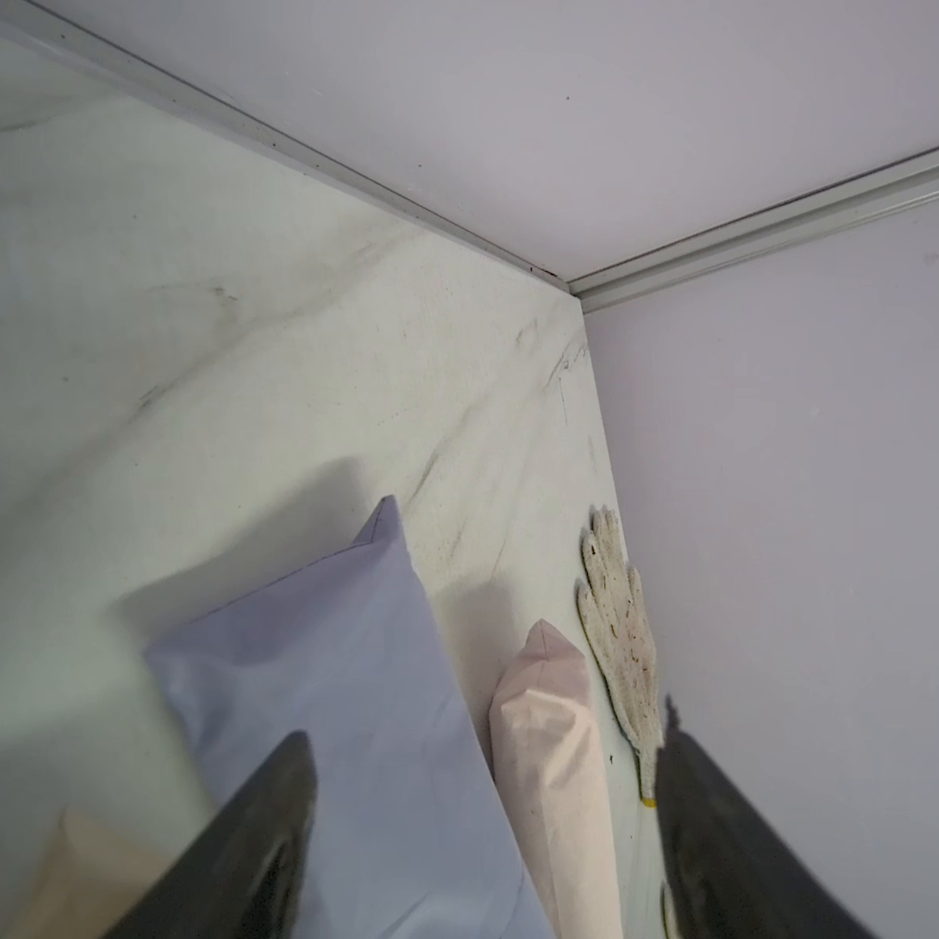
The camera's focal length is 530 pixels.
fingertips → the pink sleeve at pixel (550,731) ... 13 cm
gripper advance needed to reach the white glove at pixel (618,620) ... 27 cm
the white glove at pixel (618,620) L/R of the jaws ... right
